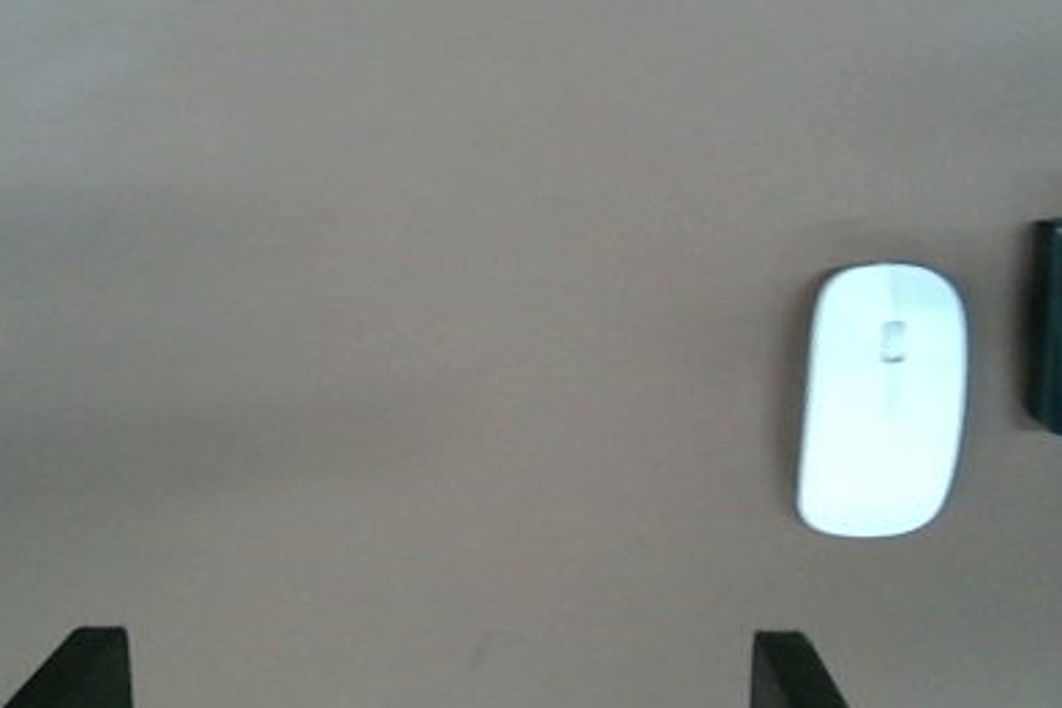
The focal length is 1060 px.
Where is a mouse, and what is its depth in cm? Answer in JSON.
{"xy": [889, 347], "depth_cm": 39.7}
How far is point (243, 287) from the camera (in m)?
0.423
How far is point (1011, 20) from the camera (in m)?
0.385
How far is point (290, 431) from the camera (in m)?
0.437
